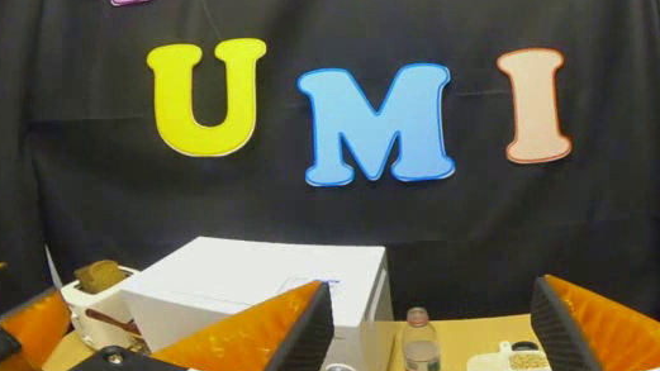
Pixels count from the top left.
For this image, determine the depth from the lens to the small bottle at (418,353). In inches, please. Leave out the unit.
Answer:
22.8
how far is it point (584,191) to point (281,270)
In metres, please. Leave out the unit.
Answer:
0.713
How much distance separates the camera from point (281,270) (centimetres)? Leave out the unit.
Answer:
67.8
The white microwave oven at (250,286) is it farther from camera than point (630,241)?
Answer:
No
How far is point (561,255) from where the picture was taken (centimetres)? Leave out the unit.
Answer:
86.6
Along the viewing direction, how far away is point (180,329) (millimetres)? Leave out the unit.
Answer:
593
